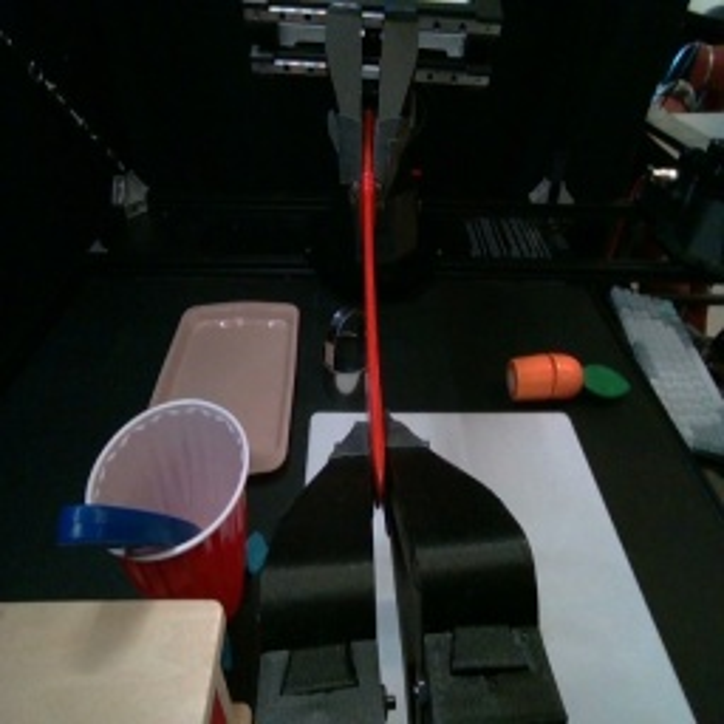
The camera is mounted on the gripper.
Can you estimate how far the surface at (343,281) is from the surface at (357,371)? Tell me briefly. About 168 millimeters apart.
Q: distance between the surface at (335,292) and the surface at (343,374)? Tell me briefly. That's roughly 172 millimeters.
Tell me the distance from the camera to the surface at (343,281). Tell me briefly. Estimated at 619 millimeters.
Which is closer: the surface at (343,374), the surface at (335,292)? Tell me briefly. Looks like the surface at (343,374).
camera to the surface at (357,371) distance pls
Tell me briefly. About 482 millimeters.
